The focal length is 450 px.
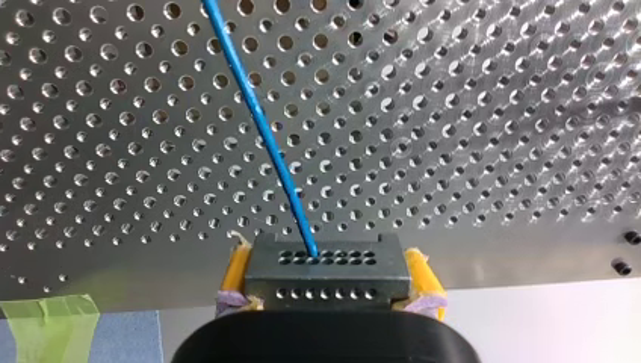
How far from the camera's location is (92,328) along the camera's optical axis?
0.358 meters

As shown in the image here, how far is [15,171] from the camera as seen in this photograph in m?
0.293

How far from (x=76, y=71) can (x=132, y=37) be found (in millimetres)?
41

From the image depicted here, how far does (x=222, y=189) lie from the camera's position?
30.5 centimetres

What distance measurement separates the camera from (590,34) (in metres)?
0.263

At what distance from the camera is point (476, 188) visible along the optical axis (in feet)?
1.024

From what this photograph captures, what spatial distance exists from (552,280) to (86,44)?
0.360 metres

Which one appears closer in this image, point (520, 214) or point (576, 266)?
point (520, 214)

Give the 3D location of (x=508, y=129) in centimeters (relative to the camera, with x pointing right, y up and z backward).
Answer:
(12.0, 4.2, -29.4)

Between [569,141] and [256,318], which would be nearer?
[256,318]

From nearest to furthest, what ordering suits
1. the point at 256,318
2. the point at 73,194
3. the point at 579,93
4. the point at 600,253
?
the point at 256,318
the point at 579,93
the point at 73,194
the point at 600,253

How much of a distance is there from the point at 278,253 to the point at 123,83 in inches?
7.99

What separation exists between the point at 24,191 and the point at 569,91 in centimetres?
35.2

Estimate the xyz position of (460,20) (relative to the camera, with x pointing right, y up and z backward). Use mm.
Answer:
(77, 97, -256)

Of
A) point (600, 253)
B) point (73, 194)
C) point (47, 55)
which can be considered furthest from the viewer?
point (600, 253)

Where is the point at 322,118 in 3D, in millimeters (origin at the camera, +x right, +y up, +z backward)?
(0, 47, -283)

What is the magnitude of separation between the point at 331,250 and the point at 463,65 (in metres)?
0.193

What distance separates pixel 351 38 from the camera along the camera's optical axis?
262mm

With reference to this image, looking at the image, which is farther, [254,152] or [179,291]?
[179,291]

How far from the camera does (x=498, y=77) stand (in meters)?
0.273

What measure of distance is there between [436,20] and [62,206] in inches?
10.53

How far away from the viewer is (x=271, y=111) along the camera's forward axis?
27.9 centimetres

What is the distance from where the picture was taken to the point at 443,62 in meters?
0.268
